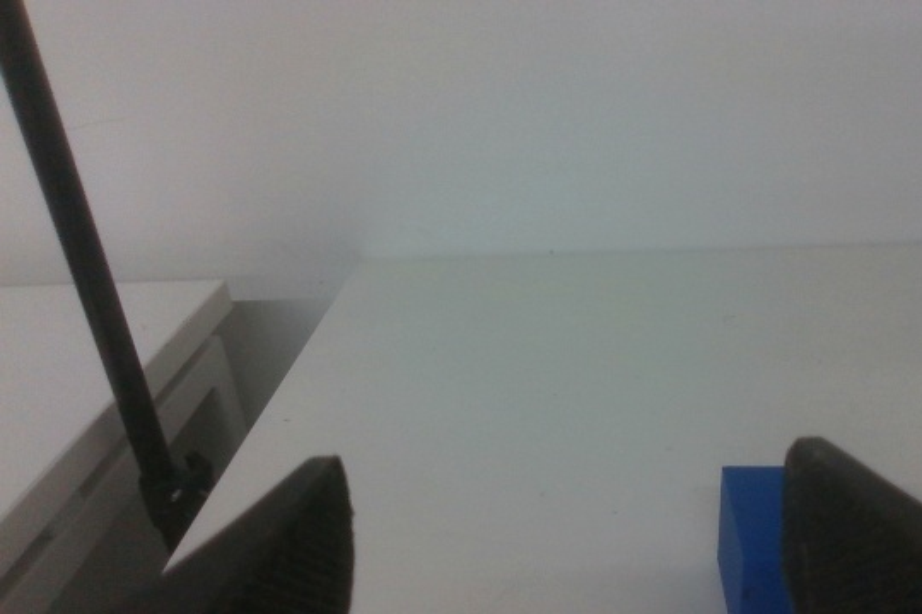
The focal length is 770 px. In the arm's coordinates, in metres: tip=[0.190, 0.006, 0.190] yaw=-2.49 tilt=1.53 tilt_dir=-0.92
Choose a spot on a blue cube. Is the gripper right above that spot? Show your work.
Blue cube: at (750, 538)
Going straight down, the gripper lands: below the picture
Gap right in the picture ~ 0.062 m
Gap up in the picture ~ 0.118 m
Picture right, in the arm's axes = (cos(yaw), sin(yaw)) = (cos(-2.49), sin(-2.49)) = (-0.795, -0.606)
Picture up, in the arm's axes = (-sin(yaw), cos(yaw)) = (0.606, -0.795)
Move = gap right * picture right + gap up * picture up = 0.062 * (-0.795, -0.606) + 0.118 * (0.606, -0.795) = (0.022, -0.131) m
New position = tip + move = (0.190, 0.006) + (0.022, -0.131) = (0.212, -0.125) m
Distance to move = sqrt(0.022**2 + (-0.131)**2) = 0.133 m
Lined up (within 0.02 m)? 0.133 >= 0.02, so no
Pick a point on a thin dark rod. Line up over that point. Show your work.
Thin dark rod: at (94, 292)
Going straight down, the gripper lands: below the picture
Gap right in the picture ~ -0.256 m
Gap up in the picture ~ 0.303 m
Picture right, in the arm's axes = (cos(yaw), sin(yaw)) = (cos(-2.49), sin(-2.49)) = (-0.795, -0.606)
Picture up, in the arm's axes = (-sin(yaw), cos(yaw)) = (0.606, -0.795)
Move = gap right * picture right + gap up * picture up = -0.256 * (-0.795, -0.606) + 0.303 * (0.606, -0.795) = (0.387, -0.086) m
New position = tip + move = (0.190, 0.006) + (0.387, -0.086) = (0.577, -0.080) m
Distance to move = sqrt(0.387**2 + (-0.086)**2) = 0.396 m
Lined up already (within 0.02 m)? 0.396 >= 0.02, so no
